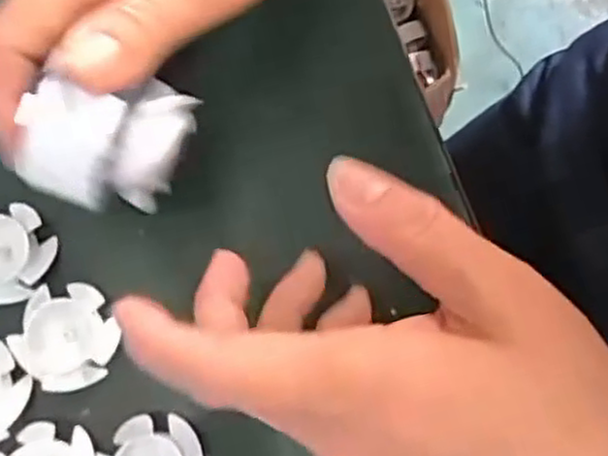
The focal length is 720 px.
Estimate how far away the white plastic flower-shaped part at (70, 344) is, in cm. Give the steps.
Edges: (6, 338), (120, 338)
Physical size ≈ 4.5 cm
Size in pixels = 120 − 6 = 114 px
Distance from the camera = focal length × physical size ÷ size in pixels = 720 × 4.5 ÷ 114 = 28.4 cm
